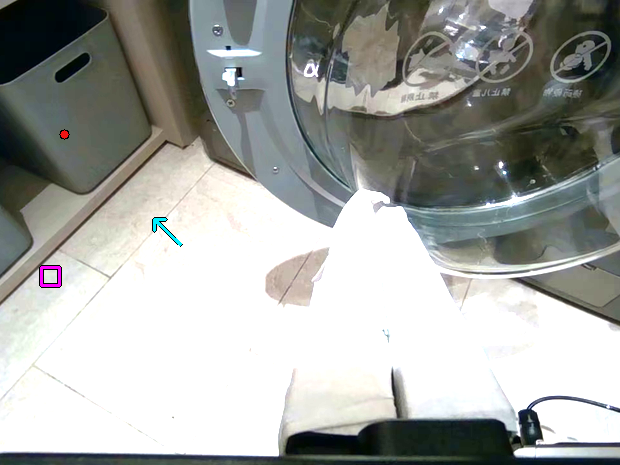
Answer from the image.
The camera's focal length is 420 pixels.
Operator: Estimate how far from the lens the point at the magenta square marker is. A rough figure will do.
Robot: 0.85 m
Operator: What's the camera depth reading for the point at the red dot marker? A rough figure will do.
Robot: 0.80 m
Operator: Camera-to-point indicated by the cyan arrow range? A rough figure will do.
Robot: 0.93 m
